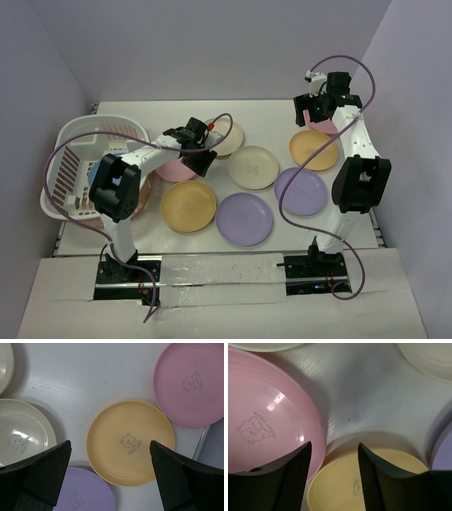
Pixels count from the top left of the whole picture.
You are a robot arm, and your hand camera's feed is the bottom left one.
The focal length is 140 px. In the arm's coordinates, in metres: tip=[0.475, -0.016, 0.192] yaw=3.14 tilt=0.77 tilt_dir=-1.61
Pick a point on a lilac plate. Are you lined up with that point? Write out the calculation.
Lilac plate: at (84, 494)
Spot straight below the gripper: (111, 426)
Gap right in the image ≈ -0.068 m
Gap up in the image ≈ -0.168 m
Image right, in the arm's axes = (cos(yaw), sin(yaw)) = (cos(3.14), sin(3.14)) = (-1.000, 0.002)
Image up, in the arm's axes = (-sin(yaw), cos(yaw)) = (-0.002, -1.000)
Move = gap right · image right + gap up · image up = -0.068 · (-1.000, 0.002) + (-0.168) · (-0.002, -1.000) = (0.068, 0.168) m
Goal = tip + move = (0.475, -0.016) + (0.068, 0.168) = (0.543, 0.152) m
Distance to move = √(0.068² + 0.168²) = 0.181 m
Lined up (within 0.02 m)? 0.181 ≥ 0.02, so no
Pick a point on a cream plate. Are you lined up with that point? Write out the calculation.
Cream plate: at (21, 438)
Spot straight below the gripper: (111, 426)
Gap right in the image ≈ -0.209 m
Gap up in the image ≈ -0.024 m
Image right, in the arm's axes = (cos(yaw), sin(yaw)) = (cos(3.14), sin(3.14)) = (-1.000, 0.002)
Image up, in the arm's axes = (-sin(yaw), cos(yaw)) = (-0.002, -1.000)
Move = gap right · image right + gap up · image up = -0.209 · (-1.000, 0.002) + (-0.024) · (-0.002, -1.000) = (0.209, 0.024) m
Goal = tip + move = (0.475, -0.016) + (0.209, 0.024) = (0.684, 0.008) m
Distance to move = √(0.209² + 0.024²) = 0.210 m
Lined up (within 0.02 m)? 0.210 ≥ 0.02, so no
